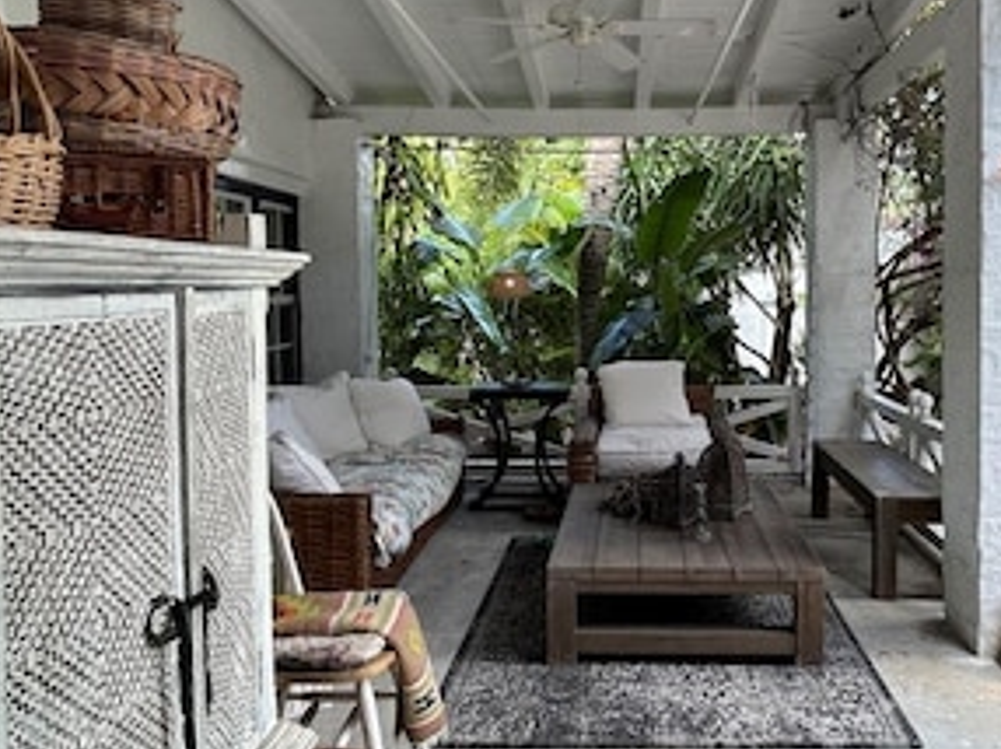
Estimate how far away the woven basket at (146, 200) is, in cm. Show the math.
Opposite edges: (62, 188), (214, 199)
Physical size ~ 24.2 cm
Apparent size = sqrt((214 - 62)**2 + (199 - 188)**2) = 152 px
Focal length ~ 960 px
Depth = focal length * physical size / apparent size = 960 * 24.2 / 152 = 152.8 cm
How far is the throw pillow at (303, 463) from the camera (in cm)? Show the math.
Opposite edges: (271, 482), (338, 482)
Physical size ~ 26.7 cm
Apparent size = 338 - 271 = 67 px
Depth = focal length * physical size / apparent size = 960 * 26.7 / 67 = 382.6 cm
